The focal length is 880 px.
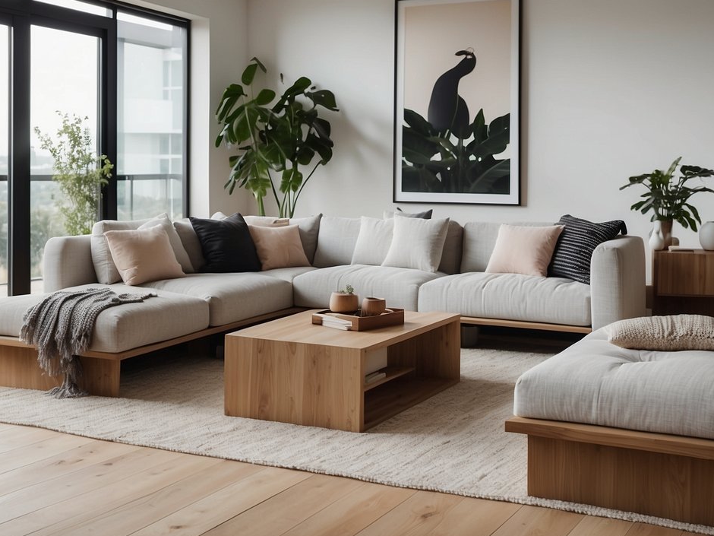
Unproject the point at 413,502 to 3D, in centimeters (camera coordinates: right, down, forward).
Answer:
(17, 72, 271)

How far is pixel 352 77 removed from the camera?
25.9 ft

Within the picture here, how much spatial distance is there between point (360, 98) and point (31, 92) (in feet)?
9.42

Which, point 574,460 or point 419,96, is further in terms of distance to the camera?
point 419,96

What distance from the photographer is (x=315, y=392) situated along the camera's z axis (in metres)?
3.55

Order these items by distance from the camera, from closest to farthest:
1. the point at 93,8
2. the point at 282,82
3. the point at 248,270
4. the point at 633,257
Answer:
the point at 633,257 < the point at 248,270 < the point at 93,8 < the point at 282,82

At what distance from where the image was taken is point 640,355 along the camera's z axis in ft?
9.72

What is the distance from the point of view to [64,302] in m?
4.07

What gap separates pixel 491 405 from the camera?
3894 millimetres

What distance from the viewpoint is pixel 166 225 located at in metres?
5.34

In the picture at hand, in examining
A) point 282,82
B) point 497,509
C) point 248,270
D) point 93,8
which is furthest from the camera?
point 282,82

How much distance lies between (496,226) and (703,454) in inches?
136

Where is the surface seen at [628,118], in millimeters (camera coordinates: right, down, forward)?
(2148, -1184, 6924)

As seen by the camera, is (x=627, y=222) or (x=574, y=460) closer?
(x=574, y=460)

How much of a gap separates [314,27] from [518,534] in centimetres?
633

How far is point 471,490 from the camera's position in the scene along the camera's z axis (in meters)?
2.79

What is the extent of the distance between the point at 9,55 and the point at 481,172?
3791 millimetres

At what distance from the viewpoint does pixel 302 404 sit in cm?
357

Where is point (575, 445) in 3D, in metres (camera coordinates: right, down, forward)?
(0.66, 0.53, 2.65)

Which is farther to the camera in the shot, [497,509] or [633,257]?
[633,257]

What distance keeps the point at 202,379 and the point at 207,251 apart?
1340 millimetres

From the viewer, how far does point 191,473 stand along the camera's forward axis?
9.80 feet

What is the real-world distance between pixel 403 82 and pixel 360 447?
16.2 ft
